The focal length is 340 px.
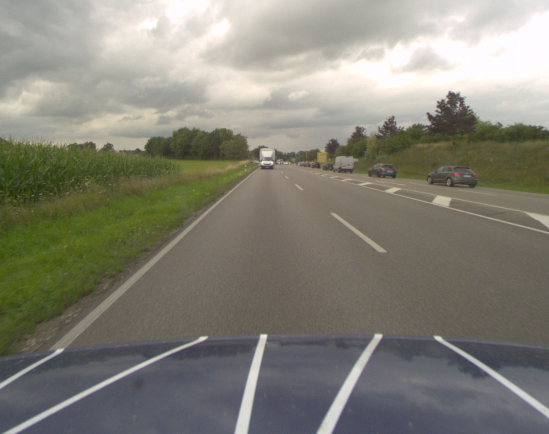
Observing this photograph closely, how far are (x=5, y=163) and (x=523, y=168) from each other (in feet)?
104

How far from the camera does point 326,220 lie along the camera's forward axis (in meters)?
9.27

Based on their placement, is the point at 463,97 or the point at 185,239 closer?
the point at 185,239

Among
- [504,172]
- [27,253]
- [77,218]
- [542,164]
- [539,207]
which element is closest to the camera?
[27,253]

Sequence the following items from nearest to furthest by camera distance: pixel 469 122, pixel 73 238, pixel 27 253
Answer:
pixel 27 253 < pixel 73 238 < pixel 469 122

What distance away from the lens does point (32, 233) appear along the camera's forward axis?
7541 mm

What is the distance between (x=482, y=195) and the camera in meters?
17.4

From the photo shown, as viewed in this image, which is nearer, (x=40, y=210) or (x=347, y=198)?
(x=40, y=210)

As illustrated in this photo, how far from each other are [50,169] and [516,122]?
1736 inches

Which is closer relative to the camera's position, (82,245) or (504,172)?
(82,245)

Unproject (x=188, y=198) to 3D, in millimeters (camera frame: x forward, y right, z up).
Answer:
(14765, -3817, 869)

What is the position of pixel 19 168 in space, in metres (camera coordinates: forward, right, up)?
(8.77, -6.86, 1.29)

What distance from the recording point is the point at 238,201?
14.0 meters

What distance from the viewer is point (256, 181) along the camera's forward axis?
26.2 metres

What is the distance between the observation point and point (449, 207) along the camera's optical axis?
38.7 ft

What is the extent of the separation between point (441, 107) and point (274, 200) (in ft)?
118

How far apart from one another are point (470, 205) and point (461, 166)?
25.1 metres

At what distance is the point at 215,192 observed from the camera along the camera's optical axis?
53.0 feet

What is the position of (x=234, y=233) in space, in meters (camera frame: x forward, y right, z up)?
(7.95, -0.94, -0.34)

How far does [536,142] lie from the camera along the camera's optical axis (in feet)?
102

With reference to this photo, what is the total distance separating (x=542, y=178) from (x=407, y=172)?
19.8 meters

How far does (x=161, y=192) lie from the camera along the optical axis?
16.5 m

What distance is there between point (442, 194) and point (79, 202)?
15809 millimetres
